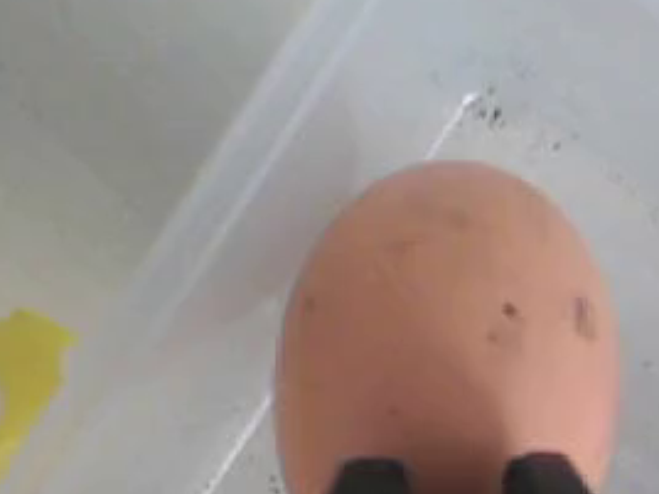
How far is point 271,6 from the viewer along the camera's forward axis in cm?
19.3

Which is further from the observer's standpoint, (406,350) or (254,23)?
(254,23)

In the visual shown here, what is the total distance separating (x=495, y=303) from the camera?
121 millimetres

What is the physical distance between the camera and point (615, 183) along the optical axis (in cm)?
18.0

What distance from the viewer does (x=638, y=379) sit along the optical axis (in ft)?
0.58

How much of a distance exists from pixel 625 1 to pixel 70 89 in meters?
0.09

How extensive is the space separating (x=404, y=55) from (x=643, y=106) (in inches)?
1.49

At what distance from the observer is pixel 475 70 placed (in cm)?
18.7

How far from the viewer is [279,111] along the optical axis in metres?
0.19

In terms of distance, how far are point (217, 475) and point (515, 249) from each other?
0.253ft

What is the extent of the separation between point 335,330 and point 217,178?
7.0cm

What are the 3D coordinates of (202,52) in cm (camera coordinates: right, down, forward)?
(-2.0, -3.1, 19.4)

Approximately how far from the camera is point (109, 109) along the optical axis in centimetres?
19.5

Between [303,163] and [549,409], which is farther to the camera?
[303,163]

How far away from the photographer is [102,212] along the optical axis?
193 millimetres

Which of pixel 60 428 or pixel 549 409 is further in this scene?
pixel 60 428

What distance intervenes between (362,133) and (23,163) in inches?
2.12

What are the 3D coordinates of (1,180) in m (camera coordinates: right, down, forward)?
(-0.051, -0.011, 0.196)

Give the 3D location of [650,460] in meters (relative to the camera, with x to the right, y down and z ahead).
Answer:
(0.047, 0.031, 0.175)

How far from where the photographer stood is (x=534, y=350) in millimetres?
121
